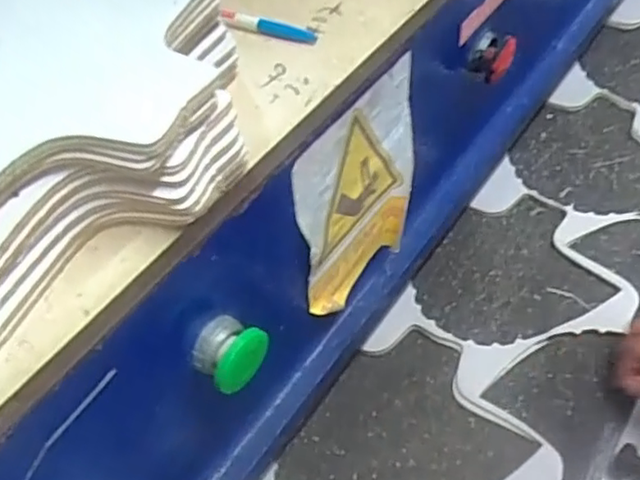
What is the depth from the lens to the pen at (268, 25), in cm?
43.8
